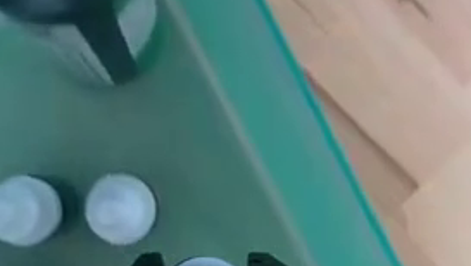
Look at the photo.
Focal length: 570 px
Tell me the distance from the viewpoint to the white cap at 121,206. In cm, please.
13.4 cm.
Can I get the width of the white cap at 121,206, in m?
0.017 m.
